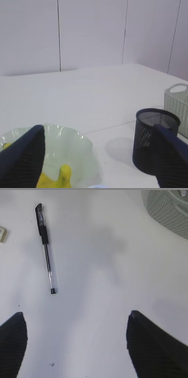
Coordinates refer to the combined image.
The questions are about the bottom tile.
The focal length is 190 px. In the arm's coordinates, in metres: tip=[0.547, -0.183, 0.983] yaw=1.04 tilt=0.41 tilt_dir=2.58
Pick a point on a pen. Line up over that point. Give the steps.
Pen: at (46, 249)
Spot straight below the gripper: (71, 290)
Error right in the picture ≈ -0.042 m
Error up in the picture ≈ 0.069 m
Picture right, in the arm's axes = (cos(yaw), sin(yaw)) = (cos(1.04), sin(1.04)) = (0.506, 0.862)
Picture up, in the arm's axes = (-sin(yaw), cos(yaw)) = (-0.862, 0.506)
Move = error right × picture right + error up × picture up = -0.042 × (0.506, 0.862) + 0.069 × (-0.862, 0.506) = (-0.081, -0.001) m
Target = tip + move = (0.547, -0.183) + (-0.081, -0.001) = (0.466, -0.184) m
Distance to move = √((-0.081)² + (-0.001)²) = 0.081 m
Lined up to begin with (within 0.02 m)? 0.081 ≥ 0.02, so no
